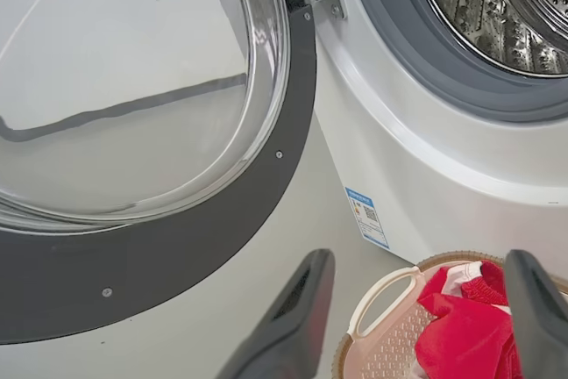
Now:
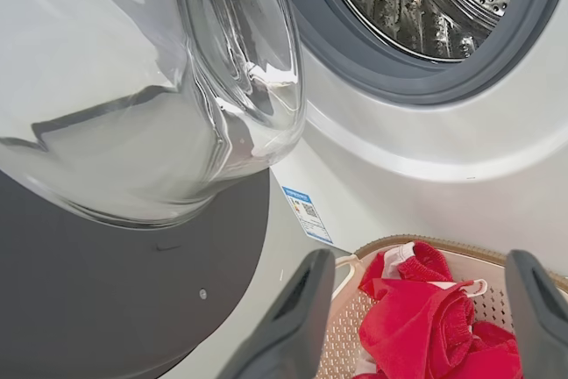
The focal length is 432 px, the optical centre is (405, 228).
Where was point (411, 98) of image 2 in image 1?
[497, 113]
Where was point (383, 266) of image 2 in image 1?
[445, 281]
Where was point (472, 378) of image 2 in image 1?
out of view
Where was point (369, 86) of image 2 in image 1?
[453, 97]
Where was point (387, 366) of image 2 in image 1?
out of view
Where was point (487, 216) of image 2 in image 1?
[565, 243]
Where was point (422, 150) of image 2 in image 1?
[501, 167]
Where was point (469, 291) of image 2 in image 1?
hidden
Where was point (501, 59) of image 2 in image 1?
out of view
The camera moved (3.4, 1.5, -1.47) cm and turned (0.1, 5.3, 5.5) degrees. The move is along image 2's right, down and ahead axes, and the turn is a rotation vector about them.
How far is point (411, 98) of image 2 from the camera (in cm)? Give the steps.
Same point in image 1: (497, 113)
Lens distortion: small
Corrected for the turn = (497, 113) rotated by (-0.1, -5.3, -5.5) degrees = (445, 109)
Disparity in x = 445 - 411 = 34 px
Pixels from centre = 445 - 405 = 40 px
Depth = (focal length * move right - pixels from centre * move ahead) / disparity = (432 * 3.4 - 40 * (-1.47)) / 34 = (1468.8 - (-58.8)) / 34 = 1527.6 / 34 = 44.9 cm
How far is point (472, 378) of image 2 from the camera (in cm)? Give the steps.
Same point in image 1: out of view, so can't triangulate
Estimated depth ~ 43.9 cm
